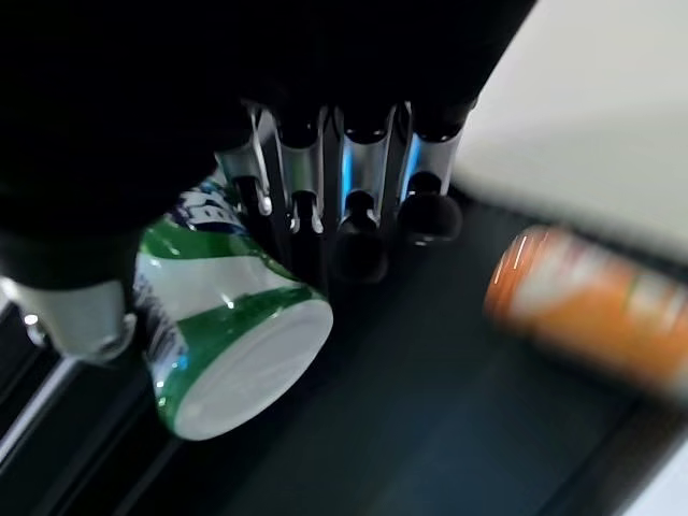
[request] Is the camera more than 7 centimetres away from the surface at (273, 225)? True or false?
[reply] True
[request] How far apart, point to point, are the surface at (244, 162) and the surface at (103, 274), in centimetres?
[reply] 7.0 centimetres
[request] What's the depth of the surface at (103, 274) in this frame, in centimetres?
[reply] 7.3 centimetres
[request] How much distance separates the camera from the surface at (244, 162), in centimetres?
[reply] 12.7 centimetres
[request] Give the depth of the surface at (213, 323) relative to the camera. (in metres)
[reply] 0.105 metres
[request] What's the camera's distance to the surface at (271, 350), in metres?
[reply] 0.115 metres
